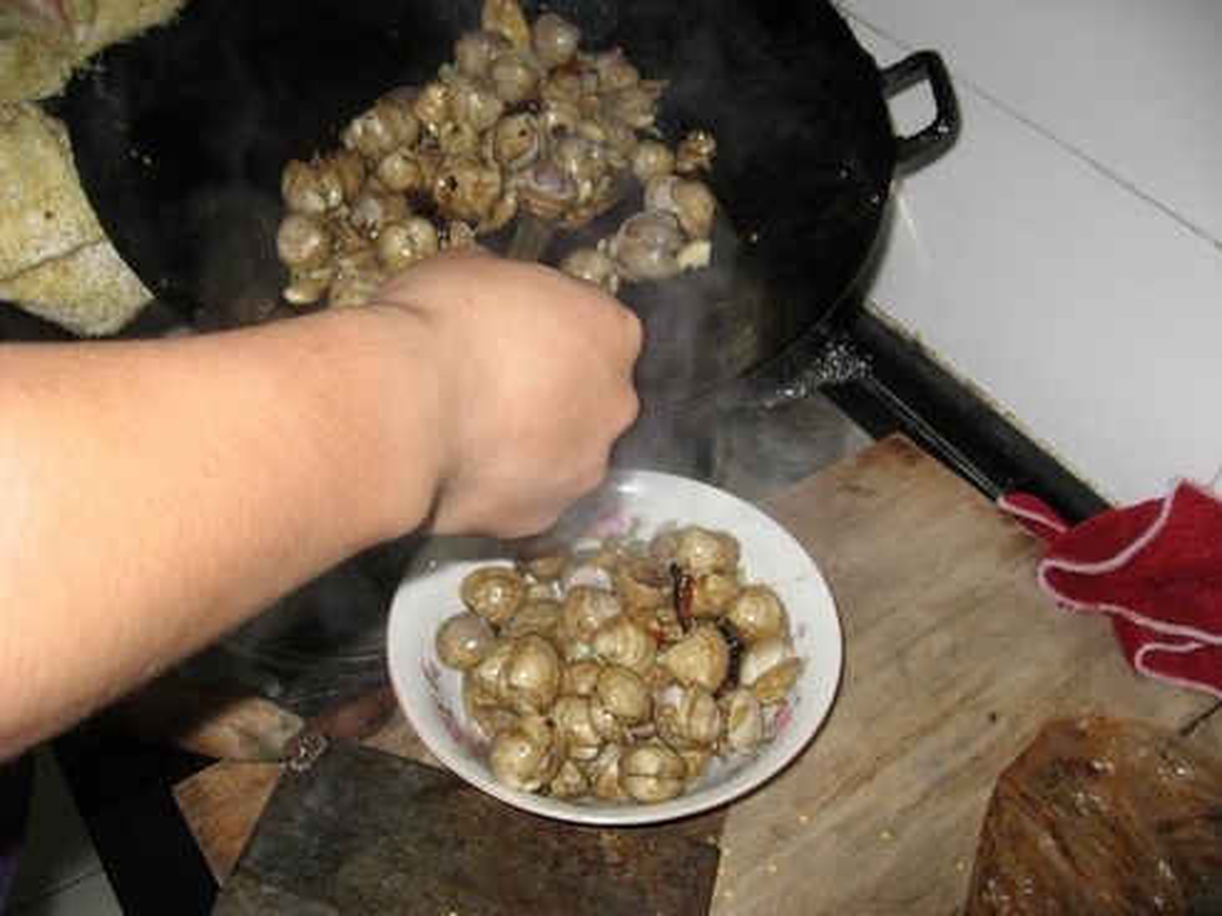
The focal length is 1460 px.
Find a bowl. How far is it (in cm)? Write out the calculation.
Pixel: (591, 528)
Edge pixels: (391, 658), (834, 623)
Size in the image = sqrt((834 - 391)^2 + (658 - 623)^2) = 444 px
Real size ≈ 21.2 cm
Distance from the camera = focal length * real size / size in the image = 1460 * 21.2 / 444 = 69.7 cm
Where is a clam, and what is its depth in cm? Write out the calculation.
Pixel: (528, 752)
Edge pixels: (496, 780), (556, 728)
Size in the image = sqrt((556 - 496)^2 + (780 - 728)^2) = 79 px
Real size ≈ 3.5 cm
Distance from the camera = focal length * real size / size in the image = 1460 * 3.5 / 79 = 64.7 cm
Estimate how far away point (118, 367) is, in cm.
44.3
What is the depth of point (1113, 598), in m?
0.764
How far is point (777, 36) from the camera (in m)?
0.833
